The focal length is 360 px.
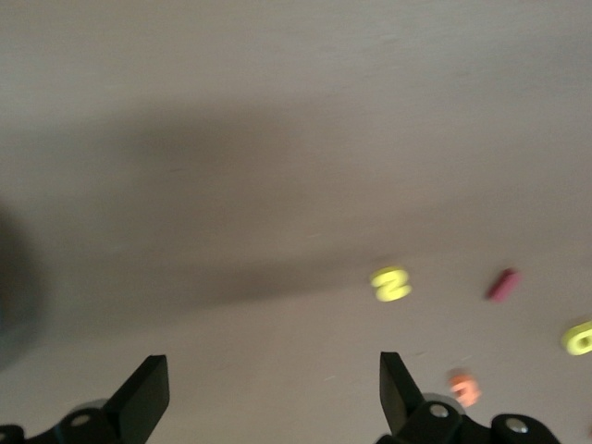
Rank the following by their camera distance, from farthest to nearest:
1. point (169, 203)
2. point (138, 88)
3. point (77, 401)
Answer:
point (77, 401)
point (169, 203)
point (138, 88)

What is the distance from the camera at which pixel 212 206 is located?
231 mm

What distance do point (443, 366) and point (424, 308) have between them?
0.065m

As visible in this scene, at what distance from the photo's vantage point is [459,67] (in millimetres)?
207

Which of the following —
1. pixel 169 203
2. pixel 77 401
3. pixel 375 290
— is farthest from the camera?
pixel 77 401

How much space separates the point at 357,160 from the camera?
225 mm

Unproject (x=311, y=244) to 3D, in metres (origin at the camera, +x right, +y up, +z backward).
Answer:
(0.008, -0.013, -0.246)

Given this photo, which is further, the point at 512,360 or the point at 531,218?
the point at 512,360

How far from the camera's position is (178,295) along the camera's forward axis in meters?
0.255

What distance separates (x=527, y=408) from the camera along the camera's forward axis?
0.324 metres

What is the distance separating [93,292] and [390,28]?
0.839 ft

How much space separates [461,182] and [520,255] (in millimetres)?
78

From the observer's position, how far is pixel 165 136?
0.696ft

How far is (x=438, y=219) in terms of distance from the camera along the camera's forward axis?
24.5 cm

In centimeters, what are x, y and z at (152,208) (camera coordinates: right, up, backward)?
(-9.4, 1.1, -22.9)

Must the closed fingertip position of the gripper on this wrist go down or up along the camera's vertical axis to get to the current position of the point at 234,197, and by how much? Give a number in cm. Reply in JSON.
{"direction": "up", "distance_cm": 8.1}

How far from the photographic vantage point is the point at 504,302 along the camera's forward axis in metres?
0.276

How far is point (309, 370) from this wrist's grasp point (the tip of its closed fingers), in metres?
0.139

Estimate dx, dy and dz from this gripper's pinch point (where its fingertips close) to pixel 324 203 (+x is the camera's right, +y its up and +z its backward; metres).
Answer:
(0.027, 0.077, -0.071)

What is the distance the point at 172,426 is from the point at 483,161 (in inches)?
12.68

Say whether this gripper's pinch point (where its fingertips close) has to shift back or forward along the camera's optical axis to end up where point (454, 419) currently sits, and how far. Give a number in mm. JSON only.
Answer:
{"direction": "back", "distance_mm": 64}

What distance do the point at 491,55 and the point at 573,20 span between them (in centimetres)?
4.7

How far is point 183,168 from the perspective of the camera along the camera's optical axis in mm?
220

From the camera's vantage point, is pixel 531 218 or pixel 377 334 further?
pixel 377 334

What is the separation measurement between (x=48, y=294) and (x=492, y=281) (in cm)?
32.1

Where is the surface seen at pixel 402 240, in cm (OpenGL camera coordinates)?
(7.2, -1.0, -24.9)

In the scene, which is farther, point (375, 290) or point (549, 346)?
point (549, 346)
